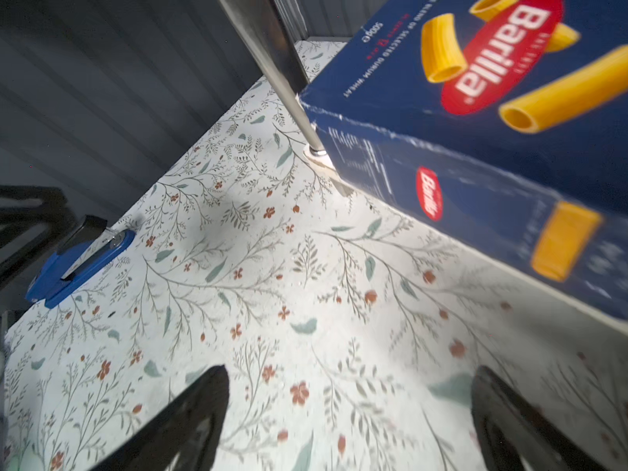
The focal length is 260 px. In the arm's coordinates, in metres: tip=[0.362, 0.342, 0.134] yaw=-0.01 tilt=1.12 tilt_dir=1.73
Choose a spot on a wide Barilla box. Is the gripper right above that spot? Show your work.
Wide Barilla box: at (539, 123)
Where the gripper would land: (401, 405)
Offset right in the picture ~ 0.087 m
Offset up in the picture ~ 0.080 m
Picture right, in the arm's axes = (cos(yaw), sin(yaw)) = (cos(-0.01), sin(-0.01)) = (1.000, -0.010)
Picture up, in the arm's axes = (-sin(yaw), cos(yaw)) = (0.010, 1.000)
Move = offset right * picture right + offset up * picture up = 0.087 * (1.000, -0.010) + 0.080 * (0.010, 1.000) = (0.088, 0.079) m
Target = tip + move = (0.362, 0.342) + (0.088, 0.079) = (0.450, 0.421) m
Distance to move = sqrt(0.088**2 + 0.079**2) = 0.118 m
Lined up (within 0.02 m)? 0.118 >= 0.02, so no
